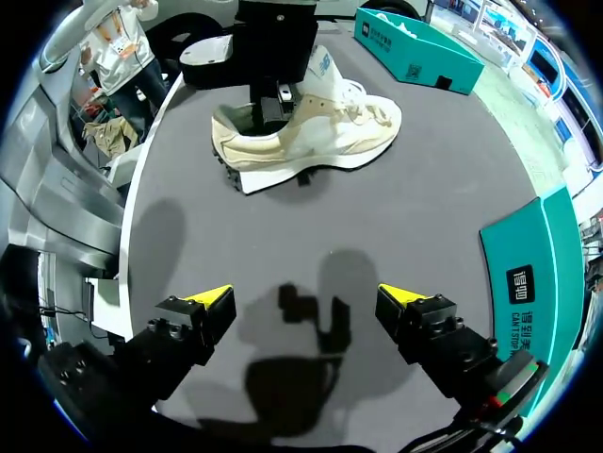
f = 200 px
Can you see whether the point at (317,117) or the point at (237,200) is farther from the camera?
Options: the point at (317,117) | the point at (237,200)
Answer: the point at (237,200)
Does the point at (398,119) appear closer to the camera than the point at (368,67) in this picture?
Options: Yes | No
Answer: Yes
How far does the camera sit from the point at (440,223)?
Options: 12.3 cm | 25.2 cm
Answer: 25.2 cm
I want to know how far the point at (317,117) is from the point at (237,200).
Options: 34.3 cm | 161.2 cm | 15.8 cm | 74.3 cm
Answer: 15.8 cm
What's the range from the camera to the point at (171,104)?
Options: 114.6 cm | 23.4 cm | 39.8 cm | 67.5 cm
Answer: 39.8 cm
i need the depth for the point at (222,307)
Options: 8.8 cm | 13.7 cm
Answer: 8.8 cm
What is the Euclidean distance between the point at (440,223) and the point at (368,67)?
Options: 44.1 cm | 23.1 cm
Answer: 44.1 cm
